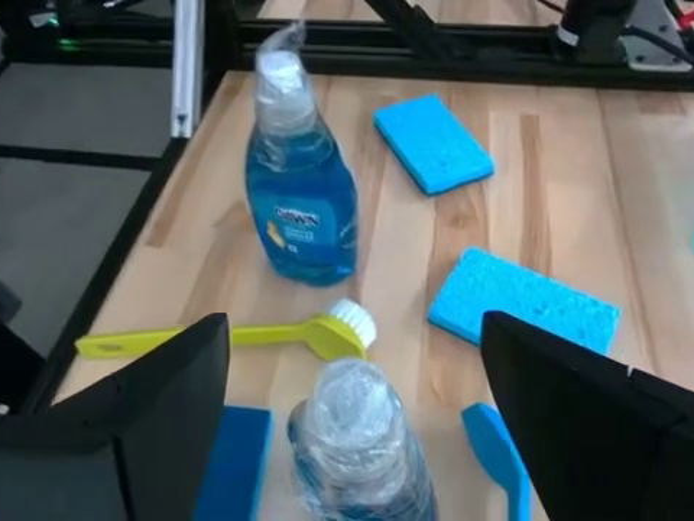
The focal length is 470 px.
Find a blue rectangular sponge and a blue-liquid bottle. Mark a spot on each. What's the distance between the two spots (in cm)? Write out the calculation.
Blue rectangular sponge: pixel (490, 284), depth ≈ 31.5 cm
Blue-liquid bottle: pixel (301, 188), depth ≈ 26.4 cm
Gap in the image plane ≈ 13.6 cm
Depth gap = 31.5 - 26.4 = 5.1 cm
Straight-line distance = √(gap in the image plane² + depth gap²) = √(13.6² + 5.1²) = 14.5 cm
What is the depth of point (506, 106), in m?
0.44
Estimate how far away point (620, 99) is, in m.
0.43
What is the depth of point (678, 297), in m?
0.31
